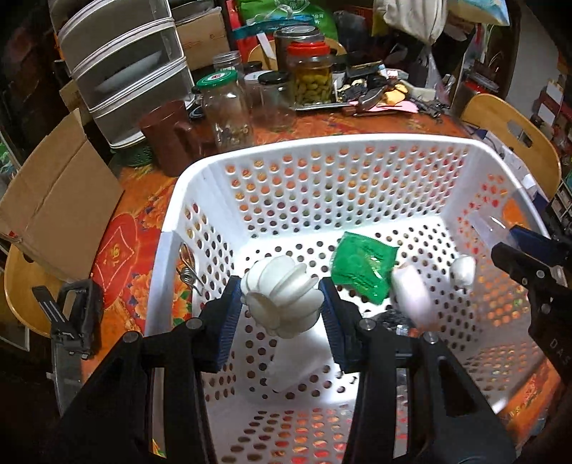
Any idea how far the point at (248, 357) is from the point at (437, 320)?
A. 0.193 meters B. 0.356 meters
A.
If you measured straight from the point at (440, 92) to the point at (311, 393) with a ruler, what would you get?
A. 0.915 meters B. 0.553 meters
A.
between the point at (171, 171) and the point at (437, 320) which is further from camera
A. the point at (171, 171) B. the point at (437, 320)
A.
